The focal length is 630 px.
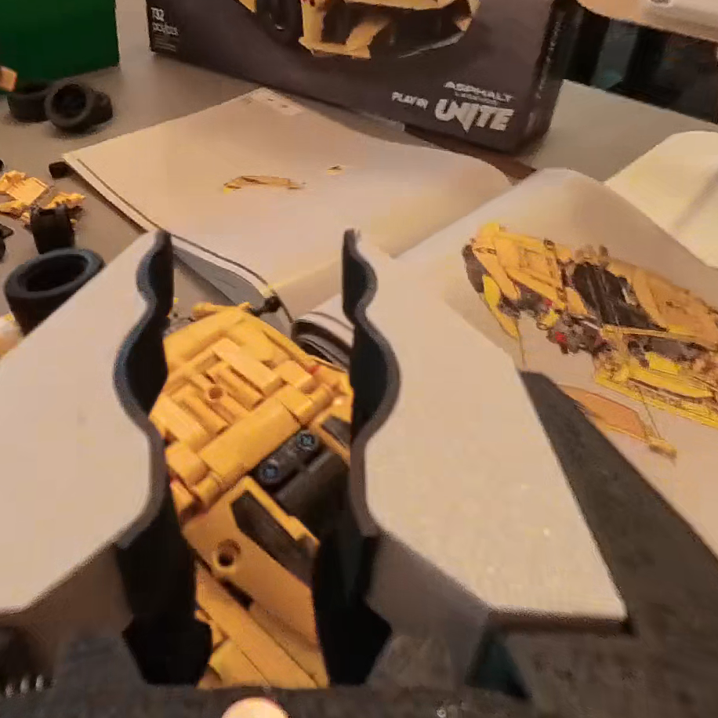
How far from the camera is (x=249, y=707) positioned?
0.177ft

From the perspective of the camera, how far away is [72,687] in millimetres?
55

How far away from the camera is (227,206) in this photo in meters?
0.39

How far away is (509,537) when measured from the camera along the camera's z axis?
2.95 inches

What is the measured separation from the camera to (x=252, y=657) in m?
0.17

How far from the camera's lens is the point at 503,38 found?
41.8cm

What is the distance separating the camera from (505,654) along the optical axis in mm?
66

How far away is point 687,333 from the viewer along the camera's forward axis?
32.9 cm
